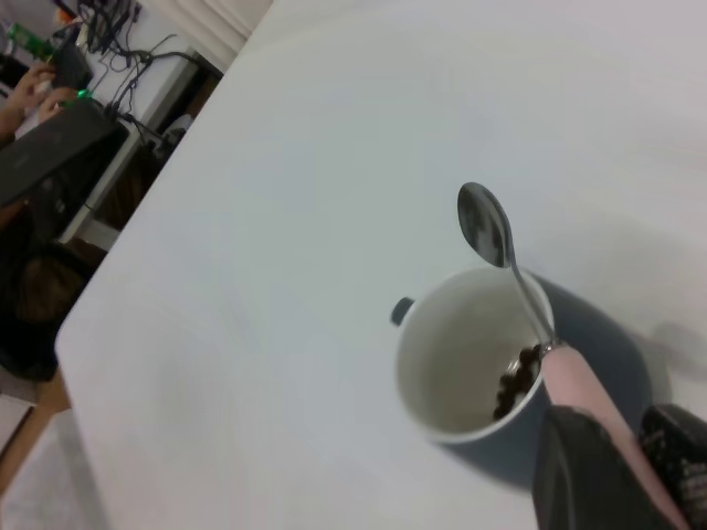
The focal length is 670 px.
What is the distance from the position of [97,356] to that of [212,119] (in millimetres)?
292

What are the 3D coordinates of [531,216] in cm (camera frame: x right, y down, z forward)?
(10.5, -3.1, 38.4)

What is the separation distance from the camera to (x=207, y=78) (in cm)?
118.2

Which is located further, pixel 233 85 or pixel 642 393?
pixel 233 85

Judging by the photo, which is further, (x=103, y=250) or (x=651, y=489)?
(x=103, y=250)

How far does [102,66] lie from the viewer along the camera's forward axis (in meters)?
1.495

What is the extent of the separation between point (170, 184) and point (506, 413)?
0.581 meters

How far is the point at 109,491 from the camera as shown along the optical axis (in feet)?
1.994

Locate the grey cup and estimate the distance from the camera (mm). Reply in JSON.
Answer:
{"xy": [474, 359], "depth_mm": 296}

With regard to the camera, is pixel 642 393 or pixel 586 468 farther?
pixel 642 393

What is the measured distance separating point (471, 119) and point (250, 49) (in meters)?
0.405

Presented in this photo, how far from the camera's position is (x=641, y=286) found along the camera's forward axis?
0.321 metres

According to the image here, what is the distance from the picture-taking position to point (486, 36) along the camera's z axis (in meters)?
0.481

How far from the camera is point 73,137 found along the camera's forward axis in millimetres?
1233

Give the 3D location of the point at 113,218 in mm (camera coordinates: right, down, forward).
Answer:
(-440, -100, 1270)

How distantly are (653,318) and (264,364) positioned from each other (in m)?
0.291

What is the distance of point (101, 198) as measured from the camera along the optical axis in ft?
3.984

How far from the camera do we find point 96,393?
70.4 centimetres
